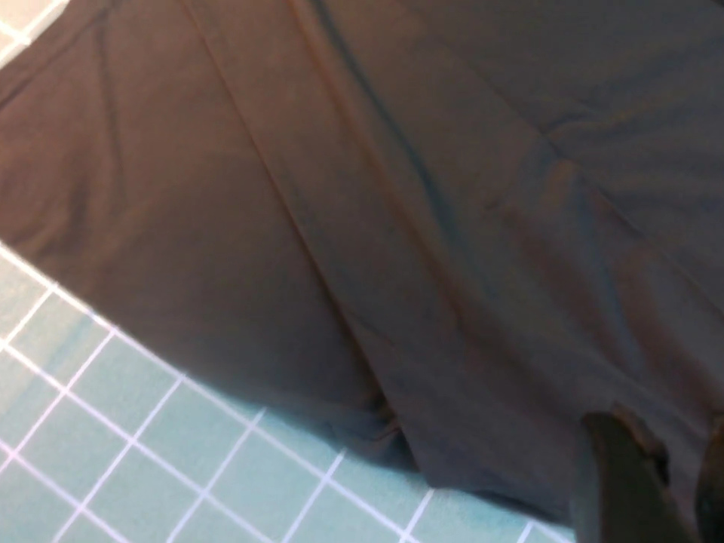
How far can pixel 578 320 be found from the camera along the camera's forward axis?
1.233ft

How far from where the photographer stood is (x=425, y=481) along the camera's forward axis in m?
0.353

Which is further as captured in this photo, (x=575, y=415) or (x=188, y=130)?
(x=188, y=130)

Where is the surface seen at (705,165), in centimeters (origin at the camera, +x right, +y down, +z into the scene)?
(20.8, -6.4, 40.4)

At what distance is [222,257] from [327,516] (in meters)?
0.162

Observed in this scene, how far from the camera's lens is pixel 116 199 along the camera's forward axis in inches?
17.31

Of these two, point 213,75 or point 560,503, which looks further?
point 213,75

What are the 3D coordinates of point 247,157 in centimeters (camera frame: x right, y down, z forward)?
(-7.2, -7.2, 44.3)

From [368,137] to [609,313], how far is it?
18.3 centimetres

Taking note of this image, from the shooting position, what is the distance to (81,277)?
1.382 feet

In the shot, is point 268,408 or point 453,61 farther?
point 453,61

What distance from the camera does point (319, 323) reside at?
393 mm

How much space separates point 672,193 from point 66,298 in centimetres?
36.4

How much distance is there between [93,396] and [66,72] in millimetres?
230

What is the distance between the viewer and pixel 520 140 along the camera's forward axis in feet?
1.391

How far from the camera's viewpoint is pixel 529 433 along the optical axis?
355 millimetres

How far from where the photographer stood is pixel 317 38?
0.469 meters

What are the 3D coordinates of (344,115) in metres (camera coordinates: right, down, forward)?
(-0.011, -0.100, 0.445)

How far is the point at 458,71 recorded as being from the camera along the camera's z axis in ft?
1.473

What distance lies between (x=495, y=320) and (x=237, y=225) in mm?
166

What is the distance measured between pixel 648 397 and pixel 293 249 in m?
0.218
